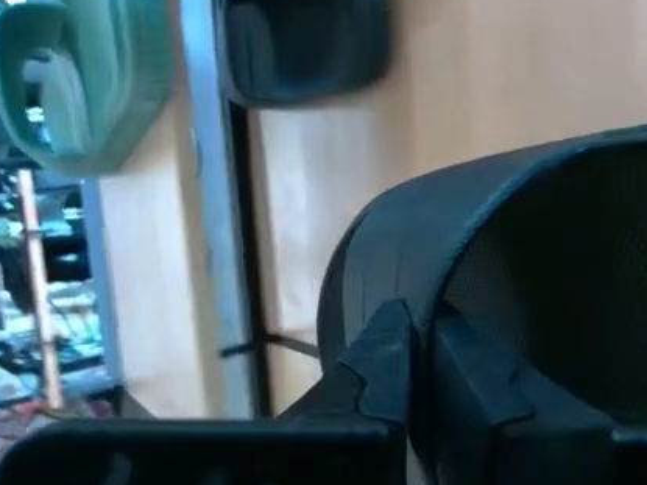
> Is the spot at (410, 25) more remote from the camera than the spot at (529, 432)?
yep
